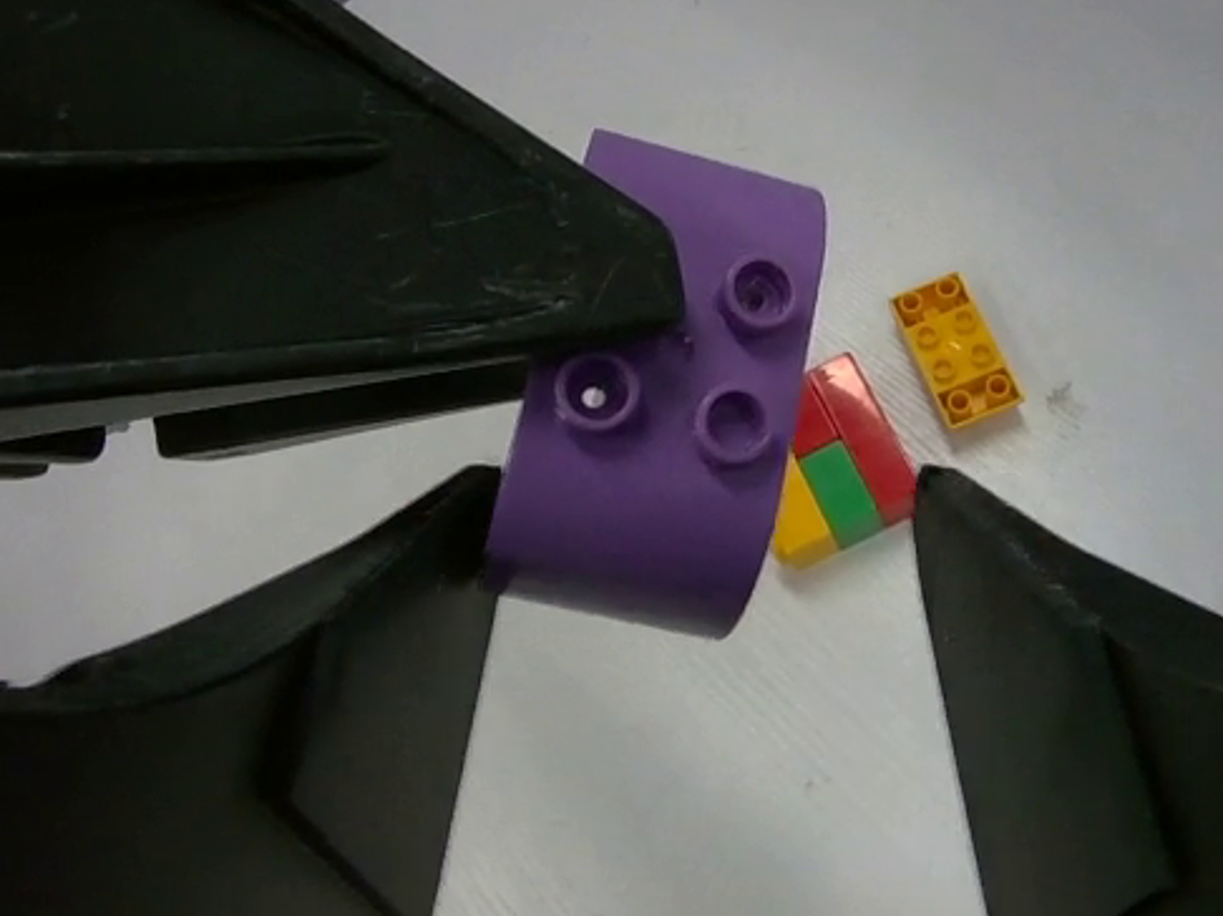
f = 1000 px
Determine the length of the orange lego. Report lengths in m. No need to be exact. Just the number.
0.06
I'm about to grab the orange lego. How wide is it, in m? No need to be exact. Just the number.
0.03
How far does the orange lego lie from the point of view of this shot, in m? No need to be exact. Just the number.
0.40
